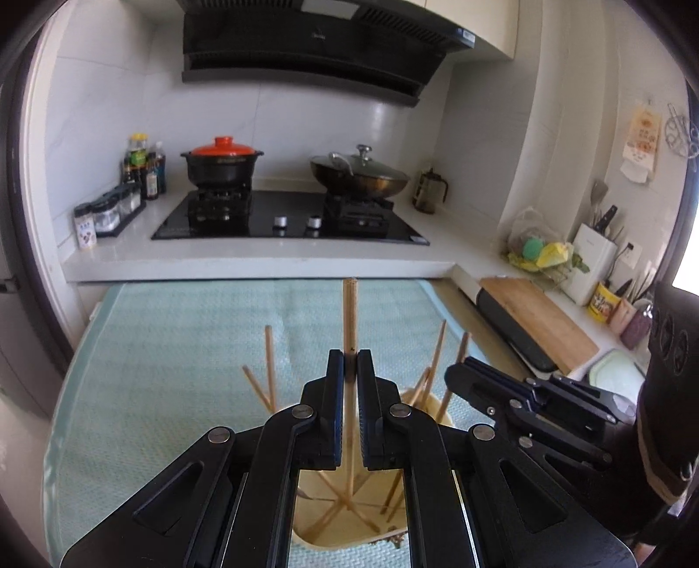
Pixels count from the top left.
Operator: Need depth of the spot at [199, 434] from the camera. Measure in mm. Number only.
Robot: 269
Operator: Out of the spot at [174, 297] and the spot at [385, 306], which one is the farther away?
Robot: spot at [385, 306]
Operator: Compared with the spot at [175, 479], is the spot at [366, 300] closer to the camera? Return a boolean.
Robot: False
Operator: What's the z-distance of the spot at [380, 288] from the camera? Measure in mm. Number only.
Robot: 625
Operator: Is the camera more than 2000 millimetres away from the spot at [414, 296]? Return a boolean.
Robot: False
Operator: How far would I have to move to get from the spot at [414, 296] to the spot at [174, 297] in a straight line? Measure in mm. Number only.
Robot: 529
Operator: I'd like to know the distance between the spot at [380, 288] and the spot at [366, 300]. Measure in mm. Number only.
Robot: 69
